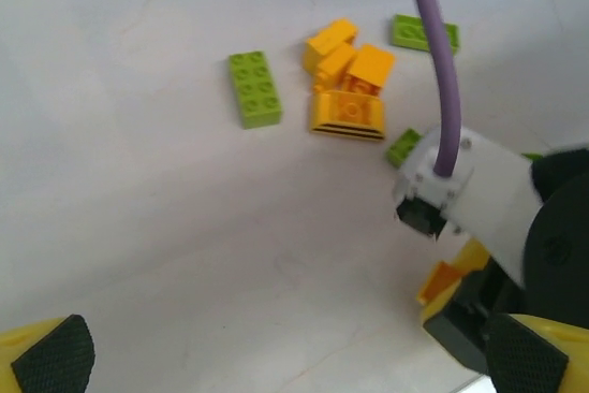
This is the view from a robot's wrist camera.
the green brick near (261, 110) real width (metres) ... 0.032
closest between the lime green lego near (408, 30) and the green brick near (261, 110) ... green brick
